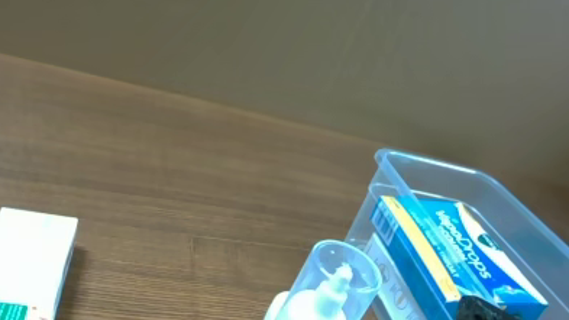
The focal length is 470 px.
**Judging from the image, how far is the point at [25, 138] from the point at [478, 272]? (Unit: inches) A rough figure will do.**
15 inches

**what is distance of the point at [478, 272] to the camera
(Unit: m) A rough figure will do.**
0.35 meters

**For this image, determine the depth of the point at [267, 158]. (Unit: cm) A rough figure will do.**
54 centimeters

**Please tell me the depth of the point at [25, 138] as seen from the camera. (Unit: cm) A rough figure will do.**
40 centimeters

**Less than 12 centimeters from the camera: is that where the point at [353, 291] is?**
no

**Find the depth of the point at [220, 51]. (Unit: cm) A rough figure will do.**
59 centimeters

